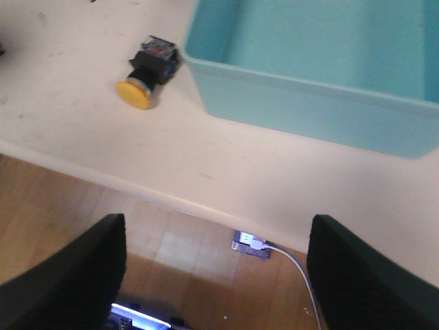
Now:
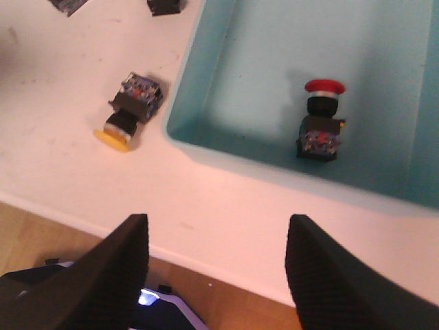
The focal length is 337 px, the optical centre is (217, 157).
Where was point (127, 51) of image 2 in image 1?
[145, 27]
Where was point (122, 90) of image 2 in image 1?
[142, 49]
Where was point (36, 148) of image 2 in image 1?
[59, 110]
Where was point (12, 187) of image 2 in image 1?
[35, 144]
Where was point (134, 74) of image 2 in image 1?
[152, 37]
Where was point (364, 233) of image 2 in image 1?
[386, 172]
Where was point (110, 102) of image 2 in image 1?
[130, 61]
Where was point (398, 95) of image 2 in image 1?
[403, 48]
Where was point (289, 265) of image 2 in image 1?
on the gripper
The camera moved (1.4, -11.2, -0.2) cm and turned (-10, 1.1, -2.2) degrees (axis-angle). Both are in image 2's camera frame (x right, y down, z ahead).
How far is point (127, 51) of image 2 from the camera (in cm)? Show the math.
In image 1: (145, 27)
Lens distortion: small
Corrected for the turn = (145, 27) rotated by (10, -1.1, 2.2) degrees = (138, -50)
Parallax in y = -50 - 51 = -101 px
Pixels from centre = -50 - 157 = -207 px
Depth = (focal length × move down - pixels from centre × move ahead) / parallax = (337 × (-11.2) - (-207) × (-0.2)) / (-101) = (-3774.4 - 41.4) / (-101) = -3815.8 / (-101) = 37.8 cm
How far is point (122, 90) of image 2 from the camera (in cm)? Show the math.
In image 1: (142, 49)
Lens distortion: small
Corrected for the turn = (142, 49) rotated by (10, -1.1, 2.2) degrees = (135, -24)
Parallax in y = -24 - 90 = -114 px
Pixels from centre = -24 - 157 = -181 px
Depth = (focal length × move down - pixels from centre × move ahead) / parallax = (337 × (-11.2) - (-181) × (-0.2)) / (-114) = (-3774.4 - 36.2) / (-114) = -3810.6 / (-114) = 33.4 cm
